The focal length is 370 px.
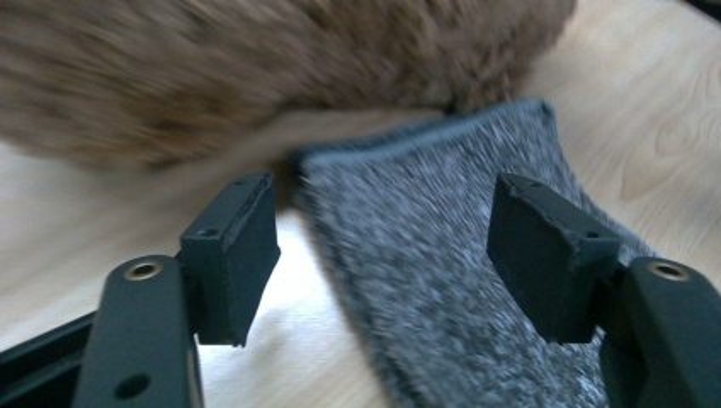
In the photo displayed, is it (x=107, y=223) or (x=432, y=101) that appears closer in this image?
(x=107, y=223)

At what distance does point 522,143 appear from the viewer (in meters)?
0.185

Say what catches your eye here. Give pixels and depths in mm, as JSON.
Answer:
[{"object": "bear", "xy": [257, 70], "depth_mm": 135}, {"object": "cloth", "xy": [425, 274], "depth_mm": 138}]

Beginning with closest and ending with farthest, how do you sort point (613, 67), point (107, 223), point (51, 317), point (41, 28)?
point (41, 28), point (51, 317), point (107, 223), point (613, 67)

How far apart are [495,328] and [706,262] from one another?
0.140 m

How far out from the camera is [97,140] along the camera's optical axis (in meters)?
0.124

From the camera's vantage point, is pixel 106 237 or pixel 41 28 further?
pixel 106 237

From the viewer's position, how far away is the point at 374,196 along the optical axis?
0.152m

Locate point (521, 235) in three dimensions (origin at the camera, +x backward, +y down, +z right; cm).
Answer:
(-9.2, 0.8, 4.0)

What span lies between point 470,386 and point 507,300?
0.120ft

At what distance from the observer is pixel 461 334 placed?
0.132 m

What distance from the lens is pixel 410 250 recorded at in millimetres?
141

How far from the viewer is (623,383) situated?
67 millimetres

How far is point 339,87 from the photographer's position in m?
0.168

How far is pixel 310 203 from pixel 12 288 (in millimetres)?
107

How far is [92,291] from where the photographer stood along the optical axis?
0.130 meters

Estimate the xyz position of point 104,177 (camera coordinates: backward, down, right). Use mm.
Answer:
(-154, -11, -107)

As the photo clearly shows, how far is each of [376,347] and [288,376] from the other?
1.27 inches
